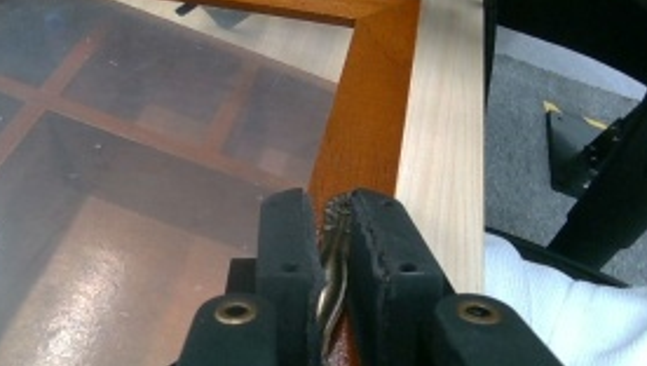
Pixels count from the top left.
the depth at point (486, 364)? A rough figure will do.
About 0.06 m.
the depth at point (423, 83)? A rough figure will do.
About 0.35 m.
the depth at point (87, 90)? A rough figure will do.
About 0.19 m.
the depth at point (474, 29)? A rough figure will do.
About 0.41 m.
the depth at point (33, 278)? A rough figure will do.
About 0.14 m.
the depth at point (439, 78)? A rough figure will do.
About 0.36 m.
